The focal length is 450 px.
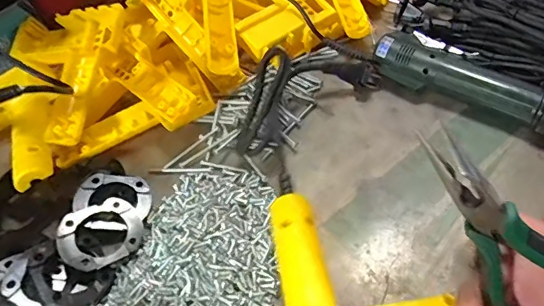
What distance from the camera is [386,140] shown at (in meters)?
0.417

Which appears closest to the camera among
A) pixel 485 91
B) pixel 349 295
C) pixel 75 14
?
pixel 349 295

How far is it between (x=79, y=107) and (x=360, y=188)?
0.280 m

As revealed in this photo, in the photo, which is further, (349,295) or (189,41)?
(189,41)

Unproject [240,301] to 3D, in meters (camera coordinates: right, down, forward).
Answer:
(-0.021, 0.108, 0.343)

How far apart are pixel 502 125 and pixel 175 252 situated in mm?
307

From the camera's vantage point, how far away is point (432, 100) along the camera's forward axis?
0.426 metres

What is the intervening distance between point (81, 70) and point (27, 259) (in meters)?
0.197

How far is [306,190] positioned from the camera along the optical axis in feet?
1.298

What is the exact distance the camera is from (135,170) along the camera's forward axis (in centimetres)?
44.9

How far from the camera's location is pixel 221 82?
48.6 cm

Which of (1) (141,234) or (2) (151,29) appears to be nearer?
(1) (141,234)

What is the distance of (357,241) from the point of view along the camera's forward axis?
0.360 metres

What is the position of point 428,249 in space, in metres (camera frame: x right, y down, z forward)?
(0.125, 0.077, 0.346)

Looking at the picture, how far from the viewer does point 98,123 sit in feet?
1.544

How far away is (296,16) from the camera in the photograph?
0.481 meters

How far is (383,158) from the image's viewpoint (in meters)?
0.405

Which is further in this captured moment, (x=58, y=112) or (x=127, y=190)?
(x=58, y=112)

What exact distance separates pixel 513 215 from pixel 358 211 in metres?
0.176

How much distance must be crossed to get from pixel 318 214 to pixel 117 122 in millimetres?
227

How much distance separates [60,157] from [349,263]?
0.959 feet

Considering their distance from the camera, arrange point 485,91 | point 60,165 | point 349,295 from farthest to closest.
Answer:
point 60,165 > point 485,91 > point 349,295

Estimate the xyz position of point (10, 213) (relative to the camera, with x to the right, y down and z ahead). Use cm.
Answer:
(-22.5, 5.1, 43.9)
